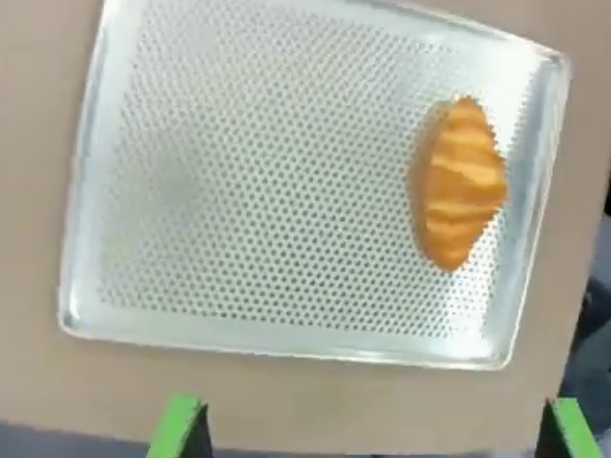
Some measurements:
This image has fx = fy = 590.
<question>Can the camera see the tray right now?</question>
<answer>Yes</answer>
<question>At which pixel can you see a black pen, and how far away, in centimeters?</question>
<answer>This image doesn't seem to have a black pen in it.</answer>
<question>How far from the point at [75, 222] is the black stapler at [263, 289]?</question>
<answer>I don't see the black stapler anywhere in the frame.</answer>
